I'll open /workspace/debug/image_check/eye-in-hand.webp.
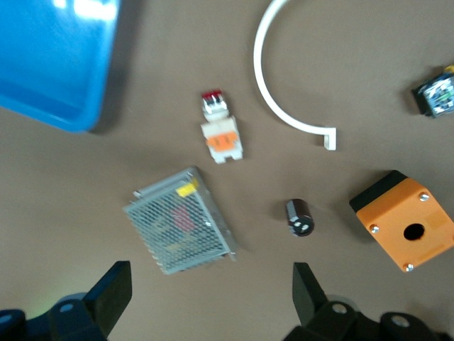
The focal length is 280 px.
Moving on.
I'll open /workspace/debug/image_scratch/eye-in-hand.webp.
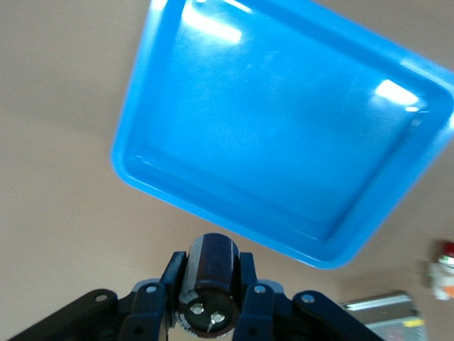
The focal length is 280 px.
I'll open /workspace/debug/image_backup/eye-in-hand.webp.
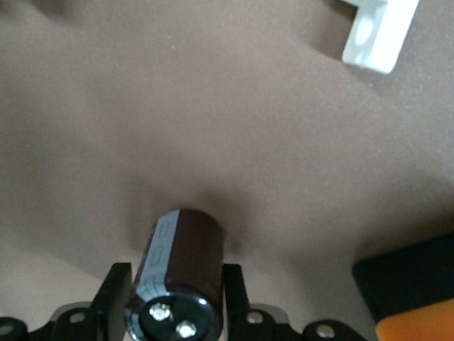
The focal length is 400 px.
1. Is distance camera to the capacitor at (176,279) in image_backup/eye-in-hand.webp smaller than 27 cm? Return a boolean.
True
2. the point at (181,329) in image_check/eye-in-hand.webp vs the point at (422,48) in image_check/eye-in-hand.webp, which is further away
The point at (181,329) in image_check/eye-in-hand.webp
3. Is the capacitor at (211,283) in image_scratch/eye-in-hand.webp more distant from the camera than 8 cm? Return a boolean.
True
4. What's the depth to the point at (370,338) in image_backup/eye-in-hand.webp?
Roughly 17.8 cm
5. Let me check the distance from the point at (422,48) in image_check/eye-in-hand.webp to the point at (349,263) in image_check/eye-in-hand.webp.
Roughly 27.4 cm
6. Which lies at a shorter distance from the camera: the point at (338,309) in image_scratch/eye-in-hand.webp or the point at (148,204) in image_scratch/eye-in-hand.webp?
The point at (338,309) in image_scratch/eye-in-hand.webp
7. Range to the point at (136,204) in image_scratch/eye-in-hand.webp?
Roughly 39.4 cm
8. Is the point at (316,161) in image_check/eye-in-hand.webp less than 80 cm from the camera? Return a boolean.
True
